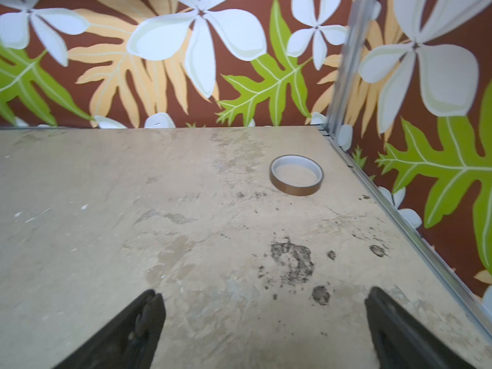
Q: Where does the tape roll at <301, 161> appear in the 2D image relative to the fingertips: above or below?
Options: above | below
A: above
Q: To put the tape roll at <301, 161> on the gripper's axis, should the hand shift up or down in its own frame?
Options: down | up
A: down
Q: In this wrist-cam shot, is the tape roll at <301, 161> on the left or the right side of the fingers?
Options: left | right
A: right
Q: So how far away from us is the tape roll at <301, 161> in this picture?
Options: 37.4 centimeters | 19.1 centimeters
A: 37.4 centimeters
